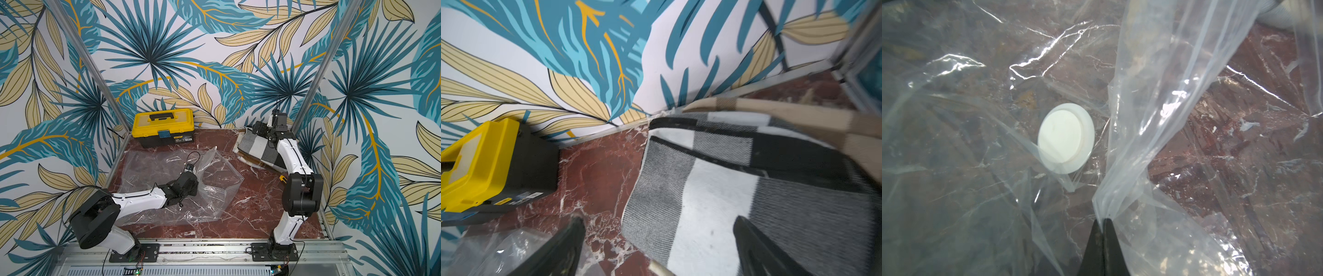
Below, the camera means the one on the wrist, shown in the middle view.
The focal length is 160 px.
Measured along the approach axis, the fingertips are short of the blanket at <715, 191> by 7.6 centimeters.
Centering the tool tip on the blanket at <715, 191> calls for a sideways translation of 6.8 centimeters right.
